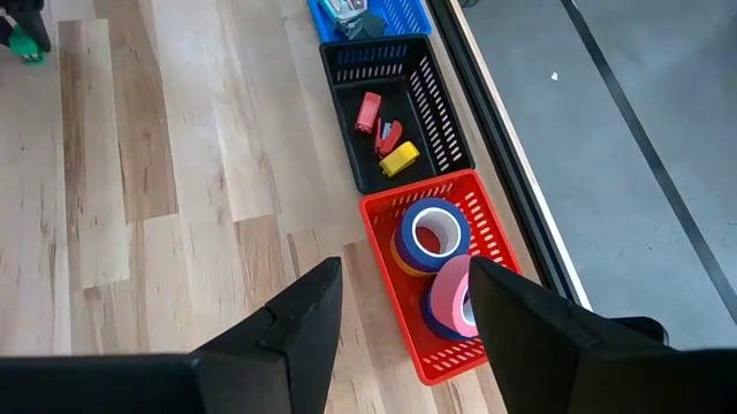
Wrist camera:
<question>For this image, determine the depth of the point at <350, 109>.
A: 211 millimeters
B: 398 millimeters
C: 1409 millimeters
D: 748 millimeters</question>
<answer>B</answer>
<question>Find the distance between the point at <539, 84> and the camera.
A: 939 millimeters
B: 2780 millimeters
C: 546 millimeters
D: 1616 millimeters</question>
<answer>D</answer>
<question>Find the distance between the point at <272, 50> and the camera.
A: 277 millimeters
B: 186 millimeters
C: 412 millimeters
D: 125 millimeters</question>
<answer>C</answer>
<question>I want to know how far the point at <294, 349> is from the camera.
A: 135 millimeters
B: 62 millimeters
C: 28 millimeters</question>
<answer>B</answer>
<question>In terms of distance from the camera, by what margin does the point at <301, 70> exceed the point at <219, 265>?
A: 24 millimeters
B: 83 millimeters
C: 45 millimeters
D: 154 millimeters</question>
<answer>B</answer>
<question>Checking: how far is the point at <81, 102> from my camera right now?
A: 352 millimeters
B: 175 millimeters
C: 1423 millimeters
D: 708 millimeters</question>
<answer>A</answer>
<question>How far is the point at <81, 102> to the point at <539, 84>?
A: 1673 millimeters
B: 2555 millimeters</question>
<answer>A</answer>
